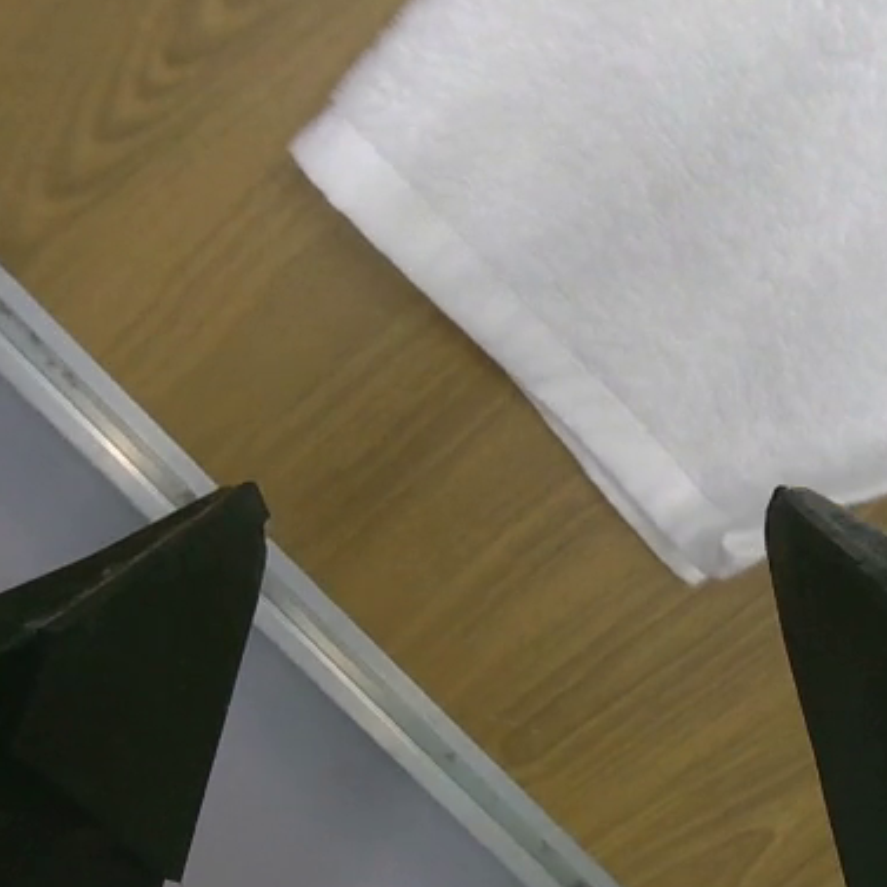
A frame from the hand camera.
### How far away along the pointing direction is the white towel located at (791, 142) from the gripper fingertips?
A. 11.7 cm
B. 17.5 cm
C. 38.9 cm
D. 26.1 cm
A.

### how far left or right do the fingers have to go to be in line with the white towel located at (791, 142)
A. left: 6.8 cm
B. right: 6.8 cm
B.

